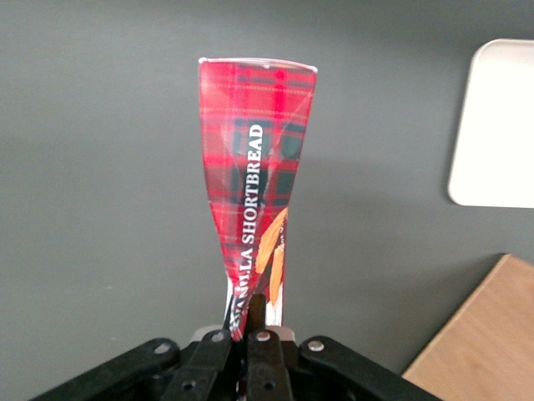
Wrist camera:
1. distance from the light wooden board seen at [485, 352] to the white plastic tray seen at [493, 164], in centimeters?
31.6 centimetres
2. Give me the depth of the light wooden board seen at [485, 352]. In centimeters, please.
53.8 centimetres
